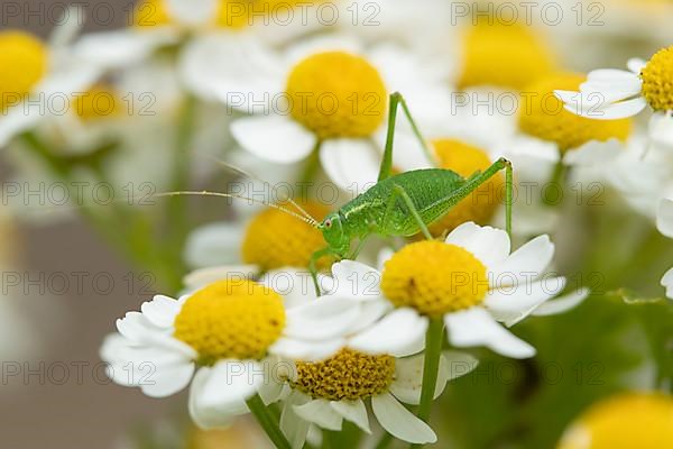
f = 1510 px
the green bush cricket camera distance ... 112 millimeters
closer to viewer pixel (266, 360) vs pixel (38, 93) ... pixel (266, 360)
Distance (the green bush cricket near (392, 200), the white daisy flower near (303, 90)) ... 17 millimeters
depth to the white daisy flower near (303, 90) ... 124 millimeters
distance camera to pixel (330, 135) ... 123 millimeters
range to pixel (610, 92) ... 107 millimeters
